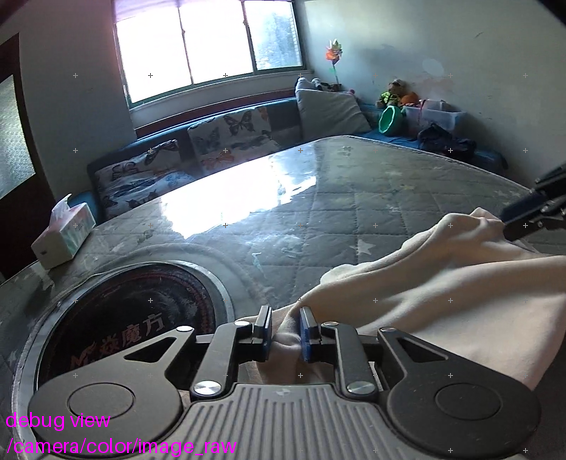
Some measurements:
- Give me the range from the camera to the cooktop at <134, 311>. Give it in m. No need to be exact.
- About 0.22 m
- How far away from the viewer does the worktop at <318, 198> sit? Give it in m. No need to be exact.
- About 0.35 m
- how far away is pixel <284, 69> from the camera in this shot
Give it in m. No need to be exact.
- About 2.51 m
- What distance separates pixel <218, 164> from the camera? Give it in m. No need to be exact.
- About 1.62 m
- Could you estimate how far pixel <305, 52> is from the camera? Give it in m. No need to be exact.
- About 2.47 m
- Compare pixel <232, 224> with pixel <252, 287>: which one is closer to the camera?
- Pixel <252, 287>
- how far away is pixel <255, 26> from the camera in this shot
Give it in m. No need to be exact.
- About 2.12 m
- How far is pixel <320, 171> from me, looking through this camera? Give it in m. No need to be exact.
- About 0.43 m
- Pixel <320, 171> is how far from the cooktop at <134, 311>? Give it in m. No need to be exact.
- About 0.35 m
